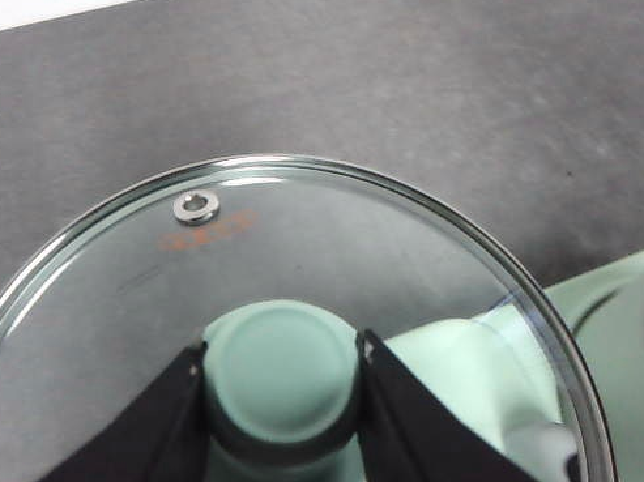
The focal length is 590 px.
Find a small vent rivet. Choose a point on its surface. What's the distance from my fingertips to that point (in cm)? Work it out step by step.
Where the fingertips would meet: pixel (287, 354), depth ≈ 12.3 cm
Small vent rivet: pixel (196, 208), depth ≈ 16.5 cm
Ahead = object depth − fingertip depth = 16.5 − 12.3 = 4.2 cm
Right of the fingertips ≈ -2.5 cm
Down from the fingertips ≈ -3.1 cm
Straight-line distance = √(ahead² + right² + down²) = √(4.2² + (-2.5)² + (-3.1)²) = 5.8 cm
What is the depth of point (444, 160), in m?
0.46
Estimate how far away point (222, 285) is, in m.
0.16
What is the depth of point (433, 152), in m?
0.46
